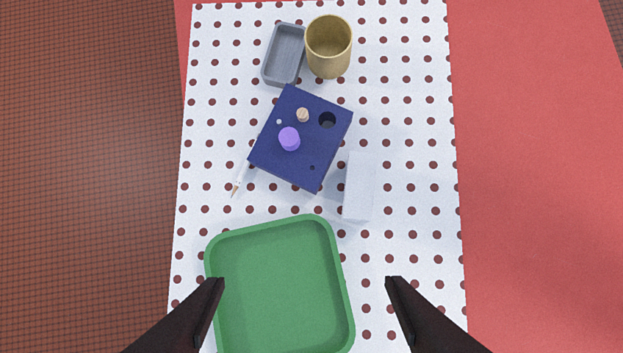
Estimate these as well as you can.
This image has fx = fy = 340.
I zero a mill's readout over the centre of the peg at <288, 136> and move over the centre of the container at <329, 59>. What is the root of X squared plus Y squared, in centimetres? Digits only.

13.1

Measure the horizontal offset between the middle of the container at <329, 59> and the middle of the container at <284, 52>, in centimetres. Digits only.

5.8

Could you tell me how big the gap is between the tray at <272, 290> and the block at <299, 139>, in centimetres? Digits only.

2.4

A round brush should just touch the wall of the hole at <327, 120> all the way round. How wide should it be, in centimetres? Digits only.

2.2

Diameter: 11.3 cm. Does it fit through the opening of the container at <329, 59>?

no

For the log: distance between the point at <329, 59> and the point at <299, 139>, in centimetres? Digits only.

10.1

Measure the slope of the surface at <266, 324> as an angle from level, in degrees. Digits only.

0

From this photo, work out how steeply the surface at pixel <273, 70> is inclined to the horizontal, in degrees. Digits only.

0

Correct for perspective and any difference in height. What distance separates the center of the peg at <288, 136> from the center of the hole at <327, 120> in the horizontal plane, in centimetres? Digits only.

5.1

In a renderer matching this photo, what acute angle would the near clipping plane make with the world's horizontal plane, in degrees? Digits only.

11

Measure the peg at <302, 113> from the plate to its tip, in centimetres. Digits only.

1.2

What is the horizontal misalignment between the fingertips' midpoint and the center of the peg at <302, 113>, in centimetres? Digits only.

16.0

